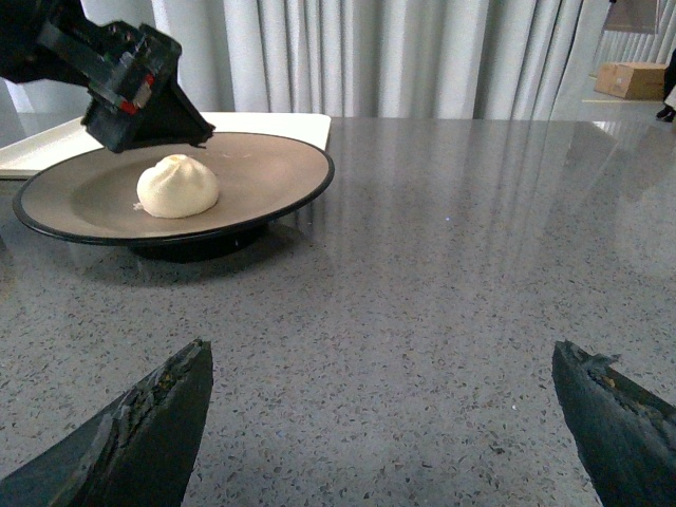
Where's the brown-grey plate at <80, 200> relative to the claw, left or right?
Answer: left
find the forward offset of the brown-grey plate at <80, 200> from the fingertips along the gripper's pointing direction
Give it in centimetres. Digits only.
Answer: 22.5
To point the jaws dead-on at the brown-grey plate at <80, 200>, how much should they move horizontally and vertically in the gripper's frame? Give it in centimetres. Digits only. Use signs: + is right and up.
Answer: (-20.8, -5.3)
